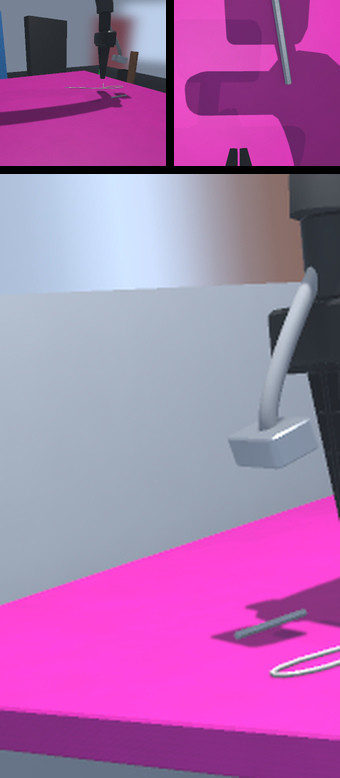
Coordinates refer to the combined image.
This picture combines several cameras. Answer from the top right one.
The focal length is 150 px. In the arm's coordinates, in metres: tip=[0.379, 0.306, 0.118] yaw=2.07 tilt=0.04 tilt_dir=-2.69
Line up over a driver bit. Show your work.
Driver bit: pixel (282, 40)
Going straight down, the gripper lands at: (238, 106)
Gap right in the image ≈ 0.035 m
Gap up in the image ≈ 0.058 m
Image right, in the arm's axes = (cos(yaw), sin(yaw)) = (cos(2.07), sin(2.07)) = (-0.479, 0.878)
Image up, in the arm's axes = (-sin(yaw), cos(yaw)) = (-0.878, -0.479)
Move = gap right × image right + gap up × image up = 0.035 × (-0.479, 0.878) + 0.058 × (-0.878, -0.479) = (-0.068, 0.003) m
Goal = tip + move = (0.379, 0.306) + (-0.068, 0.003) = (0.311, 0.309) m
Distance to move = √((-0.068)² + 0.003²) = 0.068 m
Lined up already (within 0.02 m)? 0.068 ≥ 0.02, so no
